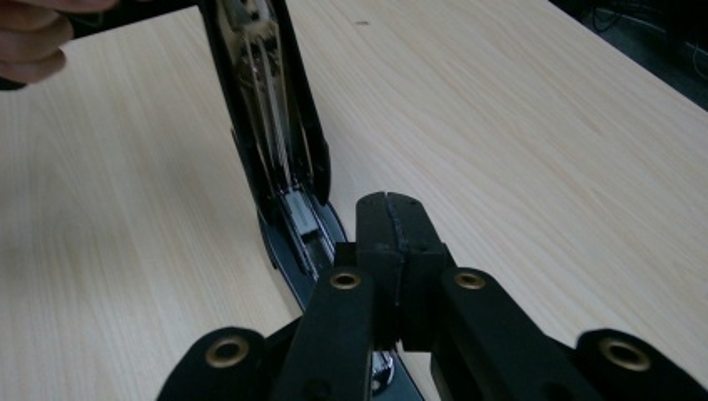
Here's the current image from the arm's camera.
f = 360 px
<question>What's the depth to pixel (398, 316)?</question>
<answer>8.5cm</answer>
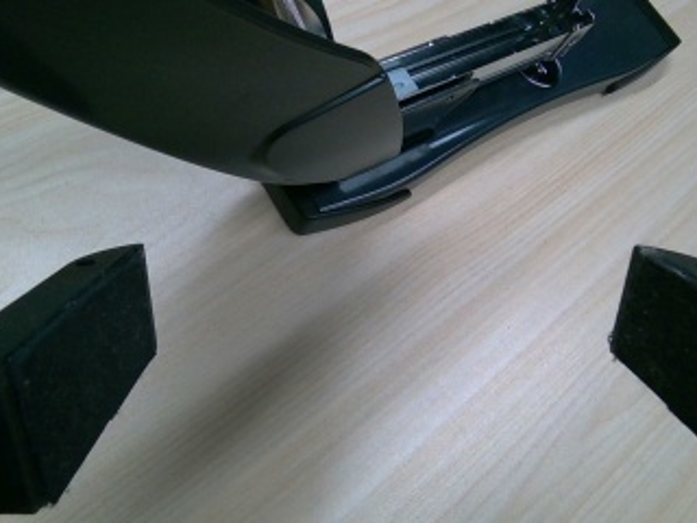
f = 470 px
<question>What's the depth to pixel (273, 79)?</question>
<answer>8.4cm</answer>
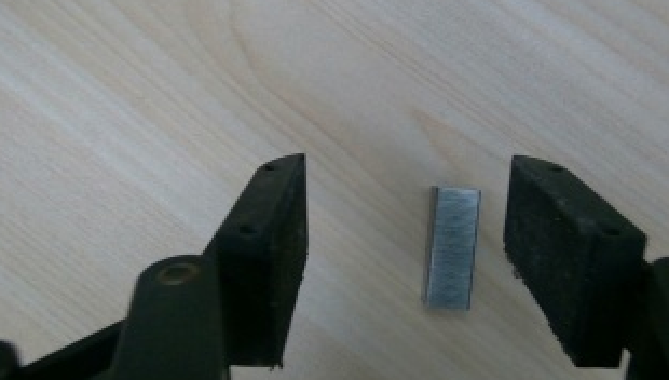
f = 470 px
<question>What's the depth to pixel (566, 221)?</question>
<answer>7.4cm</answer>
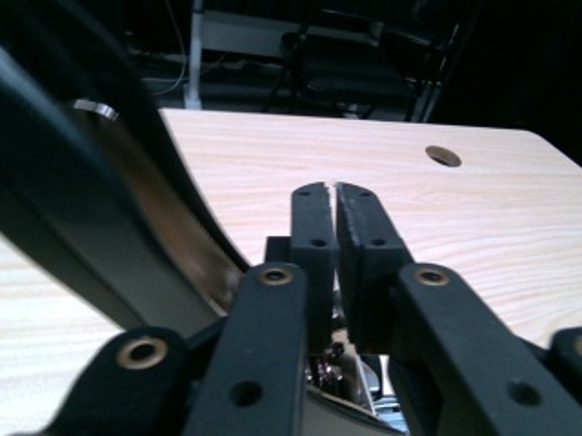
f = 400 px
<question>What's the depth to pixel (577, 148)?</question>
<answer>108.5cm</answer>
